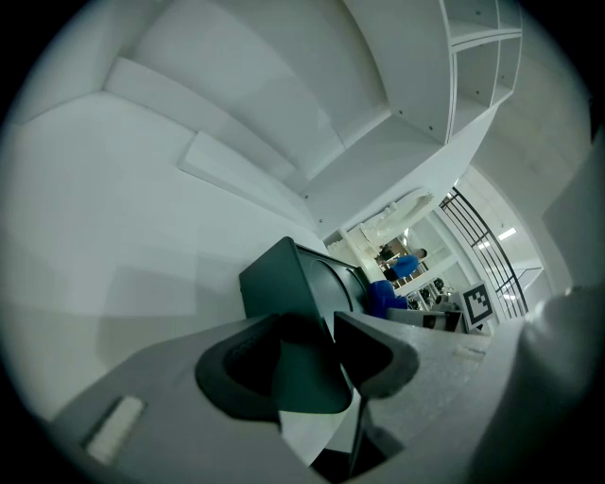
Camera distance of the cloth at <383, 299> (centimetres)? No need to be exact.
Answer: 22 centimetres.
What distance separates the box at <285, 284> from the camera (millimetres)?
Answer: 127 millimetres.
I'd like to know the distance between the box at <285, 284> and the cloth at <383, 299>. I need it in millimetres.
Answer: 188 millimetres.
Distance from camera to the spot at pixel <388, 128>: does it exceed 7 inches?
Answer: Yes.
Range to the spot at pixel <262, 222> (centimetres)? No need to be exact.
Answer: 26 centimetres.
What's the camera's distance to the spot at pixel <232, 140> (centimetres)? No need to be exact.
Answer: 31 centimetres.
